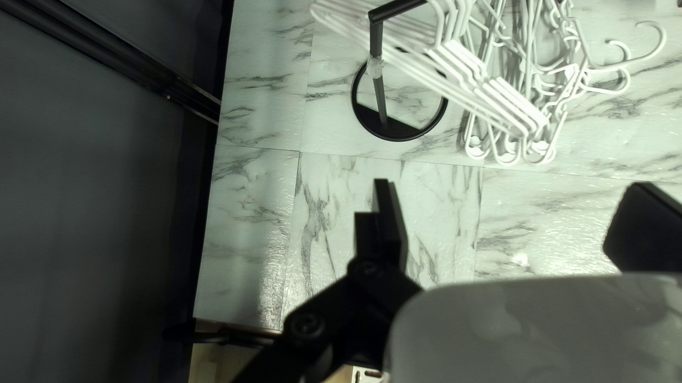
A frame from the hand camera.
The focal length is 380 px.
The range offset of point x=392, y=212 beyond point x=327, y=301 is 2.2 centimetres.
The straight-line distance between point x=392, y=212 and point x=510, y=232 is 54.9 centimetres.
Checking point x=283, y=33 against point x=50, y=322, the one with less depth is point x=50, y=322.
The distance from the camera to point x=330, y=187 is 66.2 centimetres.
